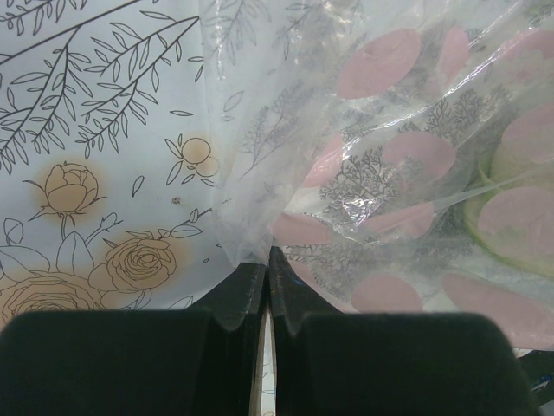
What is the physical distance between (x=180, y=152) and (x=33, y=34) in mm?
52

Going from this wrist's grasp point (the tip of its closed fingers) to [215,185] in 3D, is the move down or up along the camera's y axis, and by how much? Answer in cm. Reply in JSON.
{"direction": "up", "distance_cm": 2.8}

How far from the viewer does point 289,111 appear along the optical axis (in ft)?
0.408

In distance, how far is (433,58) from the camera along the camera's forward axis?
127 mm

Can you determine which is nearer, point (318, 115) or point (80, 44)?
point (80, 44)

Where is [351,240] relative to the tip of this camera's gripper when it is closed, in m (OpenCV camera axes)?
(0.037, -0.005, 0.002)

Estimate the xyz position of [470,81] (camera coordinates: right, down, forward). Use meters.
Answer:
(0.081, -0.052, 0.135)

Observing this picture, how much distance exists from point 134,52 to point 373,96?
8.5 centimetres

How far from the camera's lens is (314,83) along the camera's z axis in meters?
0.122

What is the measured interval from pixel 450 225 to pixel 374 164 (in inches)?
2.19

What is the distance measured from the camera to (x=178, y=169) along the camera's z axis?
12.3 centimetres

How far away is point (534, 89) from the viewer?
142mm

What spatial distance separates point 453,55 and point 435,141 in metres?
0.033

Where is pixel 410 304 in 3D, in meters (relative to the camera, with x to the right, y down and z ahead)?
(0.073, 0.048, 0.175)

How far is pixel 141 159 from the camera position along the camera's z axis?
0.118 m

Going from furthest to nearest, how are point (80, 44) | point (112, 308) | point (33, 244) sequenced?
1. point (112, 308)
2. point (33, 244)
3. point (80, 44)

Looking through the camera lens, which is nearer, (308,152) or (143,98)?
(143,98)

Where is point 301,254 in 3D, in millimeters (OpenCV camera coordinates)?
(14, 19, 150)

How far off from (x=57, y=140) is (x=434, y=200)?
0.501ft

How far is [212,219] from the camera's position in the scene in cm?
13.7

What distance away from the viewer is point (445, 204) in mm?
157

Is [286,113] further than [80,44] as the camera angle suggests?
Yes

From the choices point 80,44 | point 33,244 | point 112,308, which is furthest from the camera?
point 112,308

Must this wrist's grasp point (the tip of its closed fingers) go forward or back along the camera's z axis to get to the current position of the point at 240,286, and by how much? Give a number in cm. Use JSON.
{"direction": "back", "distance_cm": 5.6}

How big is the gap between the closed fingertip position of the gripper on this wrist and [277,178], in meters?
0.035

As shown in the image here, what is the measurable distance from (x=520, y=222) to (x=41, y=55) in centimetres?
19.7

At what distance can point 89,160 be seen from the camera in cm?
11.3
